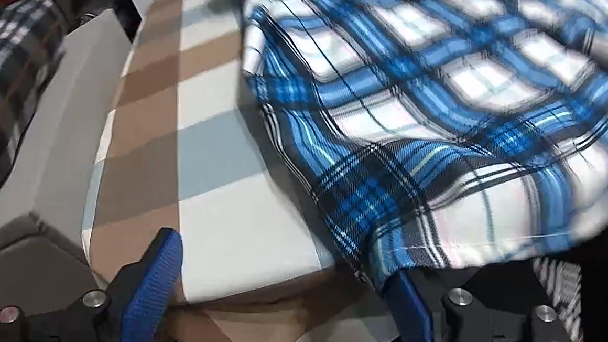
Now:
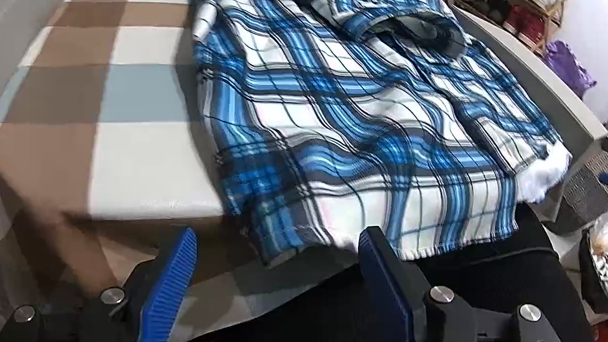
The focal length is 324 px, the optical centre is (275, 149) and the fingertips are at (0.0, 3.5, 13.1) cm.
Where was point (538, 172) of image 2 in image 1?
out of view
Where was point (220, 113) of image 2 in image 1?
[297, 146]
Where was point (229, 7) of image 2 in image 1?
[279, 16]
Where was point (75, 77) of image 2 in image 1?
[147, 157]
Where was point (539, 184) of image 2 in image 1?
out of view
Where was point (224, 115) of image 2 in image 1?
[304, 146]
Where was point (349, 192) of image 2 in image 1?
[468, 192]
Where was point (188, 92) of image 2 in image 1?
[258, 135]
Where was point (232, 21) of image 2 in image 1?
[286, 32]
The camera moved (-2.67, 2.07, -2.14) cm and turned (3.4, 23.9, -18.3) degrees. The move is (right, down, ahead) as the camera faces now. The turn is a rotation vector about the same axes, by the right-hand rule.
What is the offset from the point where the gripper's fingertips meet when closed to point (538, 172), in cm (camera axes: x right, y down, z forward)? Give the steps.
Same point in image 1: out of view, so can't triangulate
Estimated depth ≈ 21.5 cm
Right of the camera ≈ 23.2 cm
Down from the camera ≈ 2.0 cm
Offset = (right, down, depth) - fingertips = (23.2, 2.0, 21.5) - (0.0, 3.5, 13.1) = (23.2, -1.5, 8.4) cm
Between the fingers? no
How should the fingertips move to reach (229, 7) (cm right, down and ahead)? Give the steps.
Same point in image 1: (279, 16)
Lens distortion: too large to triangulate
Estimated depth ≈ 27.0 cm
Right of the camera ≈ -4.2 cm
Down from the camera ≈ -12.8 cm
Offset = (right, down, depth) - fingertips = (-4.2, -12.8, 27.0) - (0.0, 3.5, 13.1) = (-4.2, -16.3, 13.9) cm
Between the fingers? no
